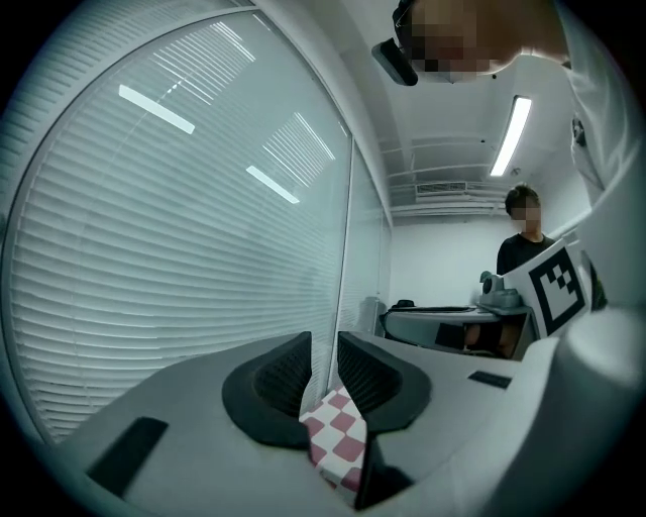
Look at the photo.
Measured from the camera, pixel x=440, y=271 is 2.34 meters away.
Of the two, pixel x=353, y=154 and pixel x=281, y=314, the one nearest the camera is pixel x=281, y=314.
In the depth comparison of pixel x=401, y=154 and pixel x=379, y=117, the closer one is pixel x=379, y=117.
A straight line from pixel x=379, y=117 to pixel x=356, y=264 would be 2.14 meters long.
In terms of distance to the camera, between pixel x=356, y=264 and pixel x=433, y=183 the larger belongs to pixel x=433, y=183.
